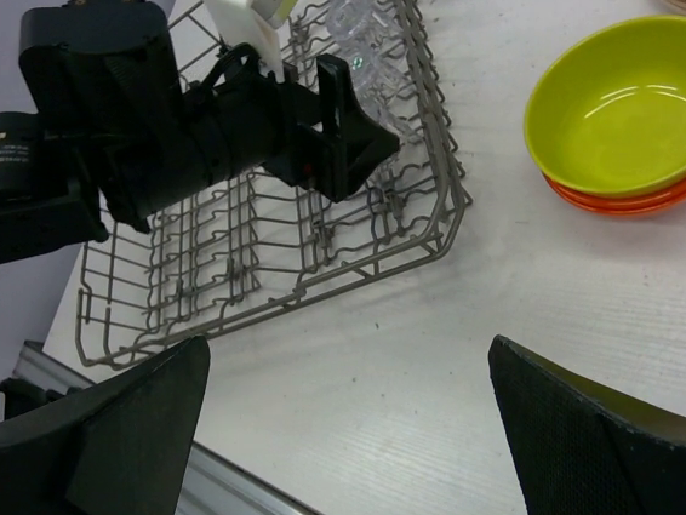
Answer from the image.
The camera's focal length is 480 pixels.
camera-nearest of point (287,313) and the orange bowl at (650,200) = The orange bowl at (650,200)
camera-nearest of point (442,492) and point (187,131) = Point (187,131)
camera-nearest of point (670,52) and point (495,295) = Point (670,52)
